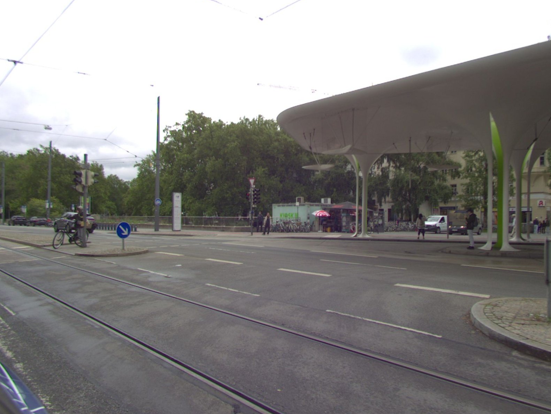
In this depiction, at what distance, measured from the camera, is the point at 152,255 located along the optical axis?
11935 millimetres

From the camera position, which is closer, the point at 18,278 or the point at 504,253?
the point at 18,278

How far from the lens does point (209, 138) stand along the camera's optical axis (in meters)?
77.5

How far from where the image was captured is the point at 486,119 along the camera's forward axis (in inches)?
576

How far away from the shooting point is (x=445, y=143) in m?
24.1

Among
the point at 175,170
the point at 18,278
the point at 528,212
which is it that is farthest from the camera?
the point at 175,170

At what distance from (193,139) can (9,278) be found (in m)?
69.2

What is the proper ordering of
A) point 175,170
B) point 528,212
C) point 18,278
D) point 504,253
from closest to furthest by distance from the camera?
point 18,278, point 504,253, point 528,212, point 175,170

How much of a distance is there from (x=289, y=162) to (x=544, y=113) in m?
53.6

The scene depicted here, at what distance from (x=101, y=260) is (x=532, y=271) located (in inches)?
504

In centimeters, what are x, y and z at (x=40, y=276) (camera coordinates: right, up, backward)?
(-541, -156, -819)

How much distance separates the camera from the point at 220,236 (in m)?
25.7

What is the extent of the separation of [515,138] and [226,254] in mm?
13158

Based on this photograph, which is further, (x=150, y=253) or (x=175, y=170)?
(x=175, y=170)

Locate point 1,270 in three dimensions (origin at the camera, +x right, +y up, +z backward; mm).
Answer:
(-7196, -1623, -9357)

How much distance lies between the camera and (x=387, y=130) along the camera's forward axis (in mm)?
22027

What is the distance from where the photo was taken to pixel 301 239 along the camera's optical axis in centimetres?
2316

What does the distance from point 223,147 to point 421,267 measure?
190 ft

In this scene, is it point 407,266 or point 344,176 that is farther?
point 344,176

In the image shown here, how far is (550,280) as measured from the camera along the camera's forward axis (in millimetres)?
7800

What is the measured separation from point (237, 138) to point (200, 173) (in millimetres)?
10704

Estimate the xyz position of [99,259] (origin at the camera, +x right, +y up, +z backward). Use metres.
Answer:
(-5.73, -1.65, -11.47)

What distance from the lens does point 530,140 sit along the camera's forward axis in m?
20.7
